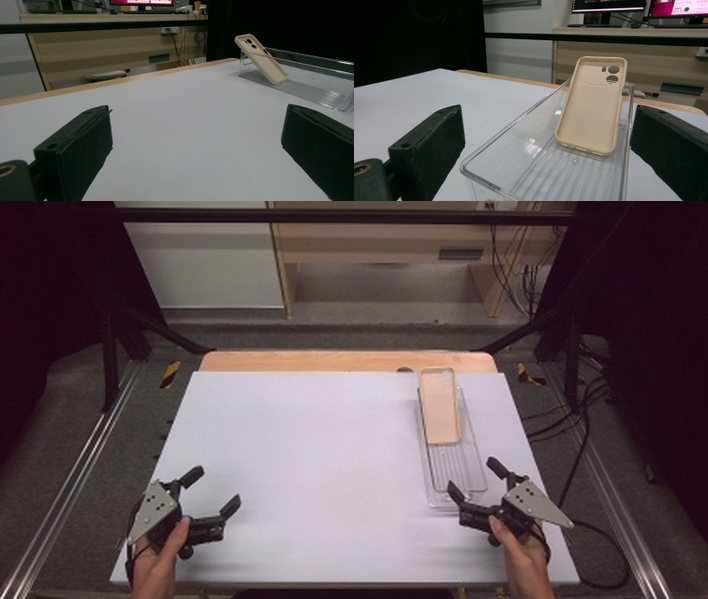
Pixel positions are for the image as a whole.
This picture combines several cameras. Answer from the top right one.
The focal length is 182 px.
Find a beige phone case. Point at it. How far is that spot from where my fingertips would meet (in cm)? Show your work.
Where the fingertips would meet: at (544, 110), depth ≈ 11.2 cm
Beige phone case: at (592, 107), depth ≈ 26.8 cm
Ahead = object depth - fingertip depth = 26.8 - 11.2 = 15.6 cm
Right of the fingertips ≈ 8.3 cm
Down from the fingertips ≈ 0.4 cm
Total distance = sqrt(ahead^2 + right^2 + down^2) = sqrt(15.6^2 + 8.3^2 + 0.4^2) = 17.7 cm
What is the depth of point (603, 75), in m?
0.300
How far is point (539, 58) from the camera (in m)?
1.595
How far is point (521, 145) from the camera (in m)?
0.194
